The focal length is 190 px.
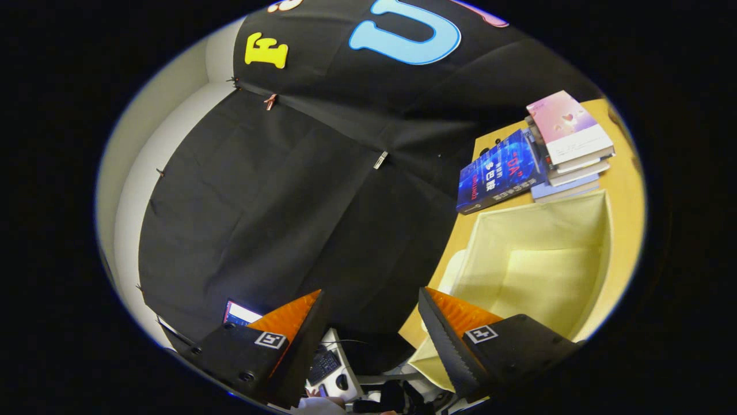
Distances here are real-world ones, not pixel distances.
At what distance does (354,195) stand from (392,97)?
0.547 meters

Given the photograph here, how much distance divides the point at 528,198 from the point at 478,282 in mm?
236

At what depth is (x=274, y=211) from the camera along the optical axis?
80.0cm

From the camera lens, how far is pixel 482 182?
415 mm

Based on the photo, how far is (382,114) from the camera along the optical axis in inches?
30.19

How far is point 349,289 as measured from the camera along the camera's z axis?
2.724 ft

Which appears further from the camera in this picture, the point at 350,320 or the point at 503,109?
the point at 350,320

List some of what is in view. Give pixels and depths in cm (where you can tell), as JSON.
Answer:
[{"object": "light wooden table", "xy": [625, 190]}, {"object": "dark blue book", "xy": [497, 172], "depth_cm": 37.0}, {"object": "keyboard", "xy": [323, 365]}, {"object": "pale yellow fabric storage box", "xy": [535, 271]}]

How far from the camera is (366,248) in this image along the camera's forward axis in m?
0.873

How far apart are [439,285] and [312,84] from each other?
106.7cm

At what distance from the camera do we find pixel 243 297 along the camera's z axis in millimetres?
688

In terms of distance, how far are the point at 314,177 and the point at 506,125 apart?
89.2 cm

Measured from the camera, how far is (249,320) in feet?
1.765

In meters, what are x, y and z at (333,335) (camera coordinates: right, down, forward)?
(-0.193, 0.659, 0.715)

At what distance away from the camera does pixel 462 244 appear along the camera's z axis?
1.497ft

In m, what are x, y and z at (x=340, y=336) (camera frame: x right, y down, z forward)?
(-0.171, 0.728, 0.778)
